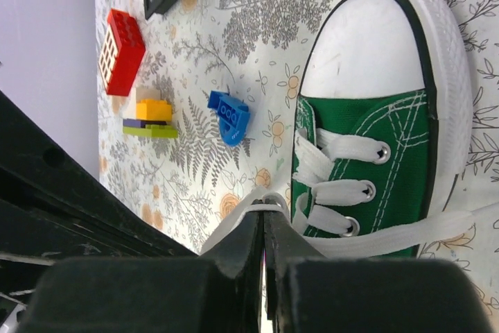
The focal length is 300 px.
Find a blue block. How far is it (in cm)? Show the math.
Location: (231, 109)
Endpoints: (221, 91), (242, 139)
Size in pixels = √((242 - 221)² + (139 - 91)²) = 52 px
Physical size ≈ 4.6 cm
Depth = focal length · physical size / size in pixels = 300 · 4.6 / 52 = 26.5 cm
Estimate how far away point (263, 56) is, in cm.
24.0
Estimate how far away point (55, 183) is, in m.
0.107
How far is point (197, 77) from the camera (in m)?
0.315
